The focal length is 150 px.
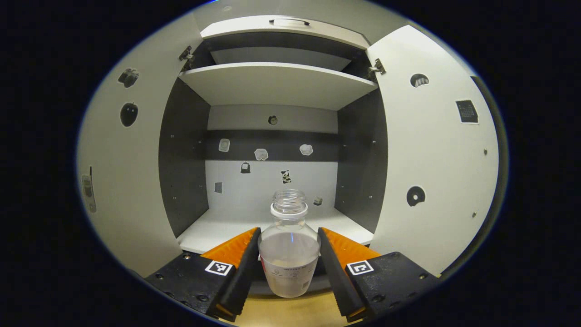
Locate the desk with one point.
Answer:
(290, 311)

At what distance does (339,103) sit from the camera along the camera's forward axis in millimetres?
427

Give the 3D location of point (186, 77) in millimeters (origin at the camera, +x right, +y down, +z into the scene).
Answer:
(-250, -242, 218)

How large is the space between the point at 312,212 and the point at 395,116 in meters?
0.418

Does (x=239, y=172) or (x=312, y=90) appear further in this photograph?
(x=239, y=172)

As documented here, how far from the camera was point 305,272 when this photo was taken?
10.8cm

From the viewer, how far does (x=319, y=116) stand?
0.484 metres

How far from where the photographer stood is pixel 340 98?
38.4 cm

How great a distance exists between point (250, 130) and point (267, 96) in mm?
138

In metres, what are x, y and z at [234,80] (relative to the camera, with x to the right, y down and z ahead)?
(-0.139, -0.243, 0.286)

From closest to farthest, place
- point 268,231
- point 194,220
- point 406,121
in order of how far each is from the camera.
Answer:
point 268,231 → point 406,121 → point 194,220

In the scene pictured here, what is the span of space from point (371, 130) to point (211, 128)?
0.503 meters

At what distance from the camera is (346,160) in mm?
446

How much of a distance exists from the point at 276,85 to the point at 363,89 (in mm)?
234

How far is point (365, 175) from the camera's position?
34.3cm

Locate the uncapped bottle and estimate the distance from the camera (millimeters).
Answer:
(289, 254), 102 millimeters

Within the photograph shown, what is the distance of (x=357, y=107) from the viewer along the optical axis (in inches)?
14.57

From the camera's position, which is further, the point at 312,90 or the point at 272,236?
the point at 312,90

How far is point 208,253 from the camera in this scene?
0.080m
